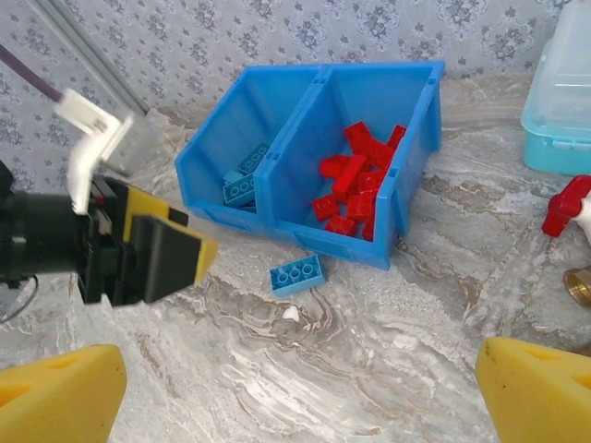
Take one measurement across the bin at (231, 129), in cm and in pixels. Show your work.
Actual size ~ 24.7 cm
Edges: (282, 240), (334, 63)
Size in pixels = sqrt((334 - 282)**2 + (240 - 63)**2) = 184 px
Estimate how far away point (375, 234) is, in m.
0.361
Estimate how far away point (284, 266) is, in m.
0.442
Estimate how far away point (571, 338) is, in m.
0.321
